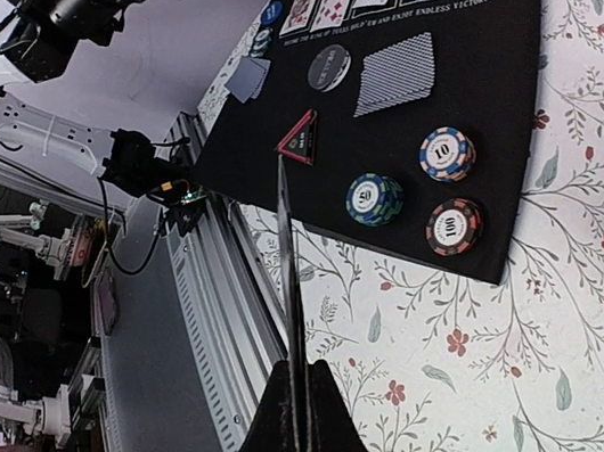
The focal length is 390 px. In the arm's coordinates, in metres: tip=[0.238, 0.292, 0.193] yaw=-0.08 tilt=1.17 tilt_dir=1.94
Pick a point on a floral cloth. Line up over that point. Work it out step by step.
Floral cloth: pixel (539, 361)
Where the gripper would land: (510, 357)
Offset right in the image ≈ 0.019 m
Offset up in the image ≈ -0.007 m
Image right, in the arm's axes = (cos(yaw), sin(yaw)) = (cos(-0.08), sin(-0.08)) = (0.997, -0.080)
Image up, in the arm's axes = (-sin(yaw), cos(yaw)) = (0.080, 0.997)
Move = offset right × image right + offset up × image up = 0.019 × (0.997, -0.080) + (-0.007) × (0.080, 0.997) = (0.018, -0.008) m
Target = tip + move = (0.238, 0.292) + (0.018, -0.008) = (0.256, 0.284) m
Distance to move = √(0.018² + (-0.008)²) = 0.01970 m
Lined up to begin with (within 0.02 m)? 0.01970 < 0.02, so yes
